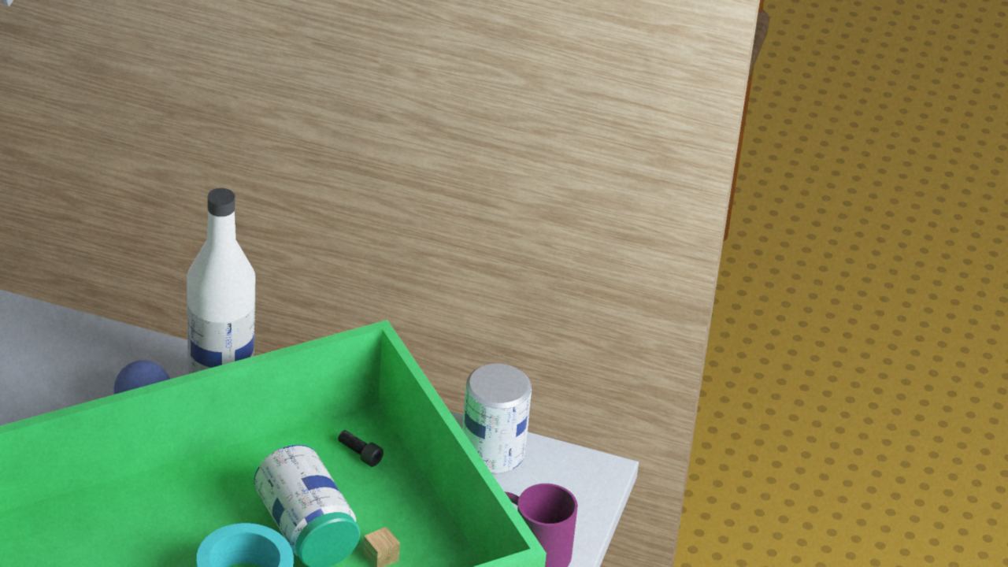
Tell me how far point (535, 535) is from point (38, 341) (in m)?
0.678

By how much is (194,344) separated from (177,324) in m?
0.576

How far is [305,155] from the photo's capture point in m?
3.514

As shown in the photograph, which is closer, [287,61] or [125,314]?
[287,61]

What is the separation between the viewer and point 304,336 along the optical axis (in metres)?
3.708

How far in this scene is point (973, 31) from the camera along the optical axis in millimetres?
5180

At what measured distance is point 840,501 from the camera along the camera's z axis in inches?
166.19

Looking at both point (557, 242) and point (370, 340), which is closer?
point (370, 340)

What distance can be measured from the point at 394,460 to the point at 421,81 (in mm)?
473

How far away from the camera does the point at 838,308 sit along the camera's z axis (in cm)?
455.9

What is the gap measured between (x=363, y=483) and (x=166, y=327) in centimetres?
67.4

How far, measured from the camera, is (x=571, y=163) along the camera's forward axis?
3.391 meters

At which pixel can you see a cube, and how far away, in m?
[381,547], 3.080 m

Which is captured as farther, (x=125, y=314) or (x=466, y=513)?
(x=125, y=314)

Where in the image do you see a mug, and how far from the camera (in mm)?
(550, 520), 3138 mm

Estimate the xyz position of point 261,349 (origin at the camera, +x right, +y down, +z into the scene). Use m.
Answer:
(-0.323, 0.087, 3.747)

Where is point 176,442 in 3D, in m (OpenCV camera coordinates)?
(-0.370, 0.179, 3.181)

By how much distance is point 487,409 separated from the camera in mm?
3157

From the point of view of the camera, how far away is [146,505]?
3145 mm
